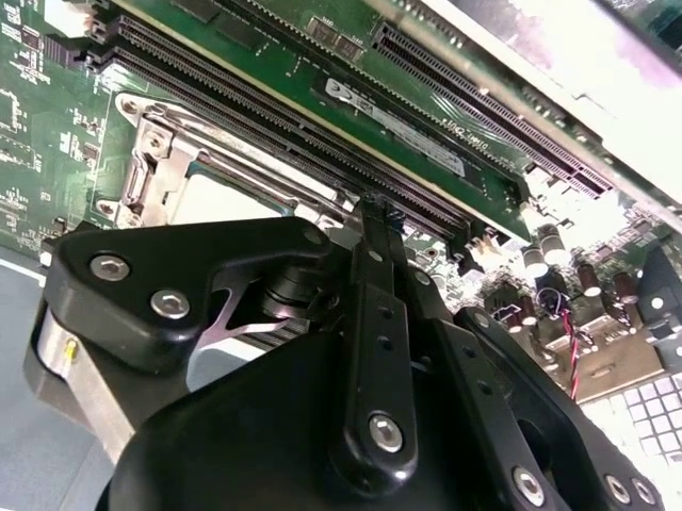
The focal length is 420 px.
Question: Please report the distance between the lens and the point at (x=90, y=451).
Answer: 18.3 centimetres

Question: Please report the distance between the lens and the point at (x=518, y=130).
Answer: 12.4 centimetres

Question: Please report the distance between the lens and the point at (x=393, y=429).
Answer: 6.4 centimetres

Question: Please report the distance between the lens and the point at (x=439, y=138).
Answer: 13.0 centimetres

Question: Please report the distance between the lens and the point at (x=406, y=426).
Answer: 6.5 centimetres

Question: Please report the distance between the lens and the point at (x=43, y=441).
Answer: 17.7 centimetres

